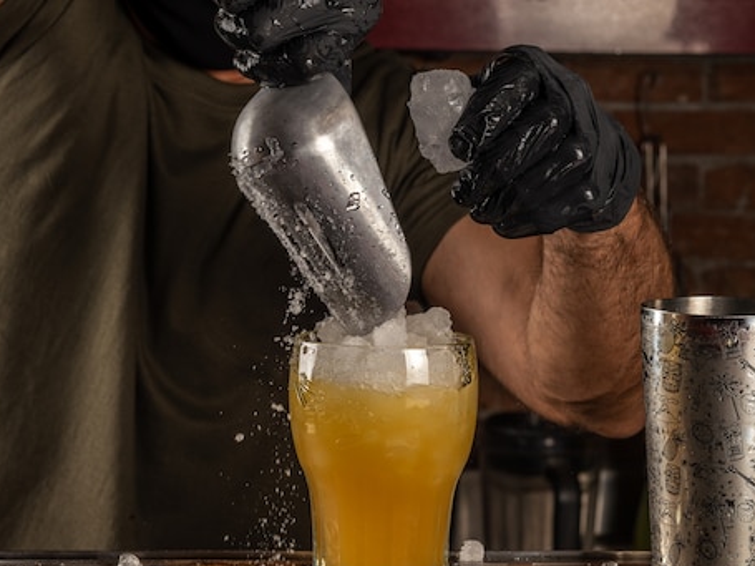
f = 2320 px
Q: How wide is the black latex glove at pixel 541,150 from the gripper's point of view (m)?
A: 0.11
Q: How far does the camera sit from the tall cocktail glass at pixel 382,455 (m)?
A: 1.18
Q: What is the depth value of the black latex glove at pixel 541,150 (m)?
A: 1.24
